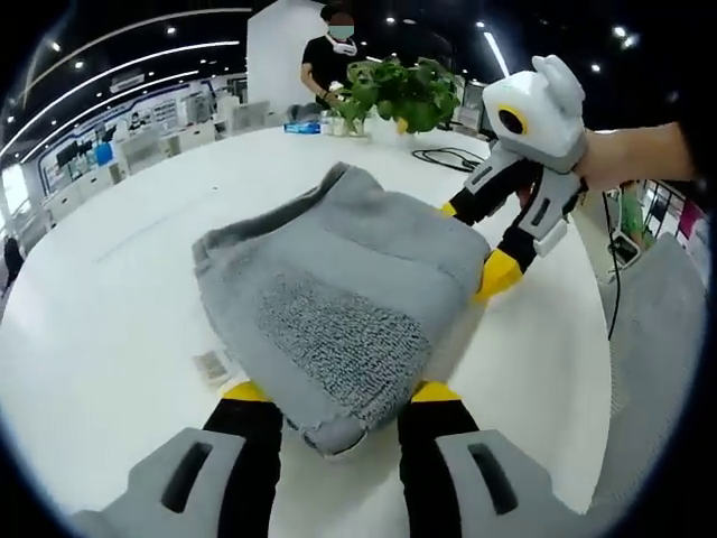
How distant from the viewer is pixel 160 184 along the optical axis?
1.294ft

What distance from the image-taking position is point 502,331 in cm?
15.9

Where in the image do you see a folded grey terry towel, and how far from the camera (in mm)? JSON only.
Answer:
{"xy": [336, 298], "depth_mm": 120}

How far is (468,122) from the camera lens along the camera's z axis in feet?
15.575

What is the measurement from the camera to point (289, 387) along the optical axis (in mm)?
84

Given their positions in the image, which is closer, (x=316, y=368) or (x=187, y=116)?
(x=316, y=368)

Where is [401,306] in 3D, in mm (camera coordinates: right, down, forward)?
(25, 17, 113)

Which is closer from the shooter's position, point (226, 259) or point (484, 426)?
point (484, 426)

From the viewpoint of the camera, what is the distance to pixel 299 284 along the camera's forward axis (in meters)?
0.129

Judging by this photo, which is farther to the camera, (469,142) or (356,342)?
(469,142)

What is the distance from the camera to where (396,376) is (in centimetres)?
8.7

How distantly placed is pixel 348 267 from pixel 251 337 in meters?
0.069

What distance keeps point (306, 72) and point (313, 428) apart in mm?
1731

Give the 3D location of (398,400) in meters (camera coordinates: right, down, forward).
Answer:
(0.019, 0.051, 0.083)

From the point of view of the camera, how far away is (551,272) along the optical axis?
222 millimetres

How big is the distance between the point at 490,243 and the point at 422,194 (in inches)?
5.42

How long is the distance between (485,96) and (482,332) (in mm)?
183

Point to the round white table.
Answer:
(101,302)

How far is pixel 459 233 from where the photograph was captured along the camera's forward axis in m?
0.164
